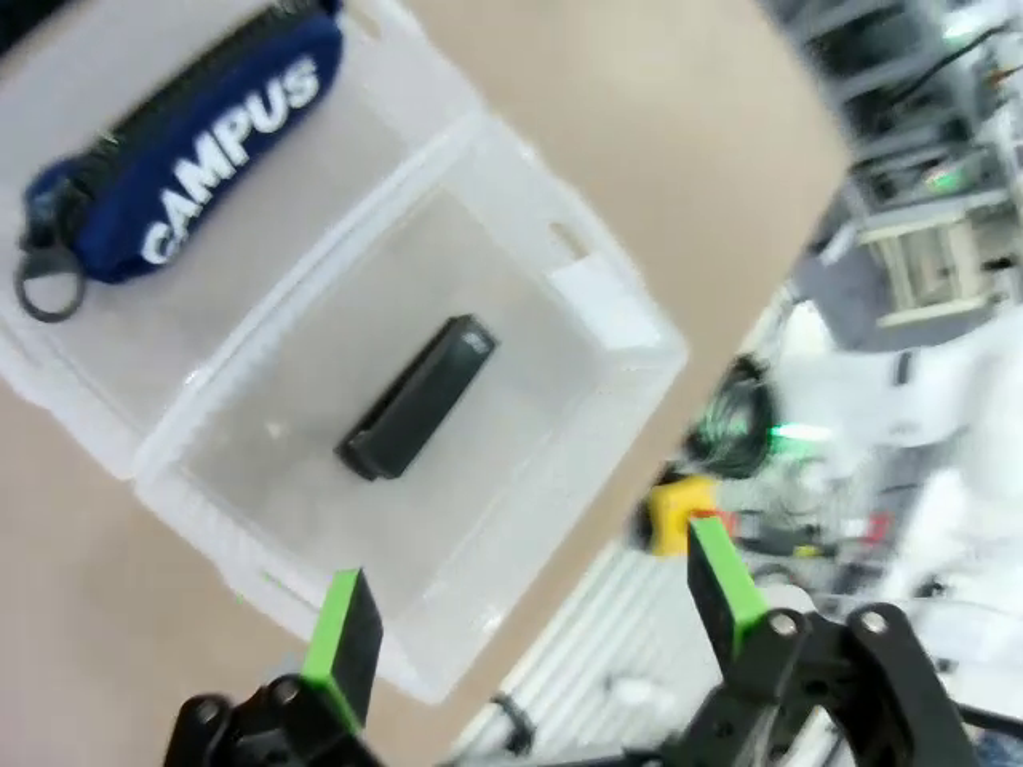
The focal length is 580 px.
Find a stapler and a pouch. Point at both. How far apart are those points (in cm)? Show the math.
Stapler: at (417, 401), depth ≈ 36.3 cm
Pouch: at (184, 152), depth ≈ 25.4 cm
Offset across the image ≈ 17.4 cm
Depth offset = 36.3 − 25.4 = 10.9 cm
Distance = √(offset across the image² + depth offset²) = √(17.4² + 10.9²) = 20.5 cm
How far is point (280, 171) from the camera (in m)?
0.352
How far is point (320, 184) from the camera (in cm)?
36.7
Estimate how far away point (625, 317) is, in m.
0.414
